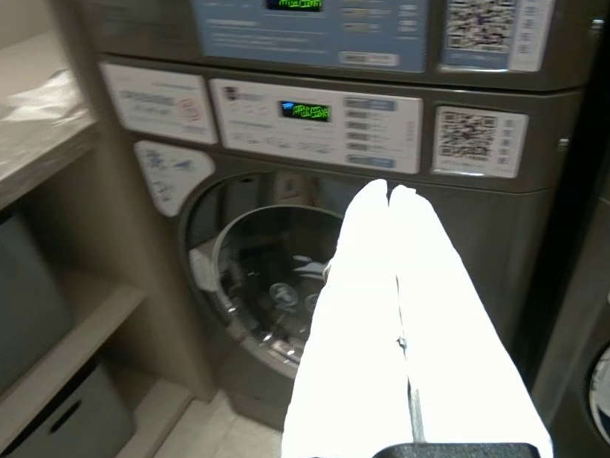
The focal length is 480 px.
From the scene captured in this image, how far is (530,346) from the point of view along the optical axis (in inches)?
32.07

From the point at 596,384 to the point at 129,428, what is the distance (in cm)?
110.1

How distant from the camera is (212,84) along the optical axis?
65.9 centimetres

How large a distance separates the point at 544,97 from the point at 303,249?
1.474 feet

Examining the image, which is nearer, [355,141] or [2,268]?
[355,141]

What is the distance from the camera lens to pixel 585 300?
25.66 inches

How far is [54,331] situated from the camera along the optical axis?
1.010 m

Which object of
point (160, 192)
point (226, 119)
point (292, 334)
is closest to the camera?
point (226, 119)

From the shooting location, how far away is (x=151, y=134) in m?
0.774

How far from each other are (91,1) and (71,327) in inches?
26.51

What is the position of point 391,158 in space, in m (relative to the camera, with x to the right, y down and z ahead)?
(0.112, -0.090, 0.619)

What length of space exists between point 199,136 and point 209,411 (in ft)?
3.060

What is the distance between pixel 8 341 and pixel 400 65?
0.846m

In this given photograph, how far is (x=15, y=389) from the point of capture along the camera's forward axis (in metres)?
0.963

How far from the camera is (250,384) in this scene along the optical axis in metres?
1.192

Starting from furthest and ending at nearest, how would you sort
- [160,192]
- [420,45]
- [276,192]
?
[160,192]
[276,192]
[420,45]

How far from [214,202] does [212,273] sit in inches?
7.17

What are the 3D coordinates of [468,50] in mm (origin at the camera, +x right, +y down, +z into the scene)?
(173, -189, 504)

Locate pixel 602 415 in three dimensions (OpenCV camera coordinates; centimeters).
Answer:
(48.9, 30.7, 75.5)

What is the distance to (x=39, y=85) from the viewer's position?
0.972 meters

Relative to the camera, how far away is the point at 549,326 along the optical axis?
74.8 cm

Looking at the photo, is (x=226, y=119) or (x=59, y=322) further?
(x=59, y=322)

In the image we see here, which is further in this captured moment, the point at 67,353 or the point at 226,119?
the point at 67,353
